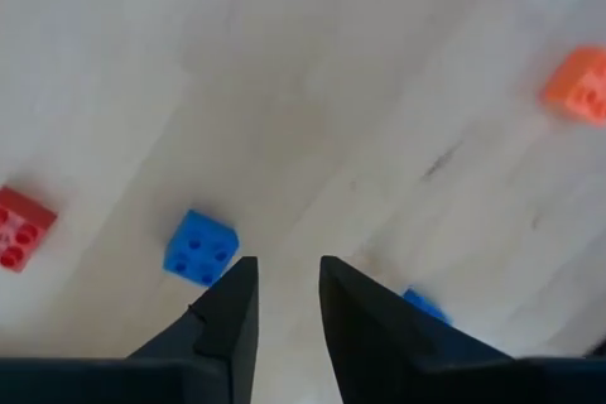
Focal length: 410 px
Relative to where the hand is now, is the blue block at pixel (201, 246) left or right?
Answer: Easy: left.
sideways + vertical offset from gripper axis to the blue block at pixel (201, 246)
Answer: It's 1.4 inches left and 1.7 inches down.
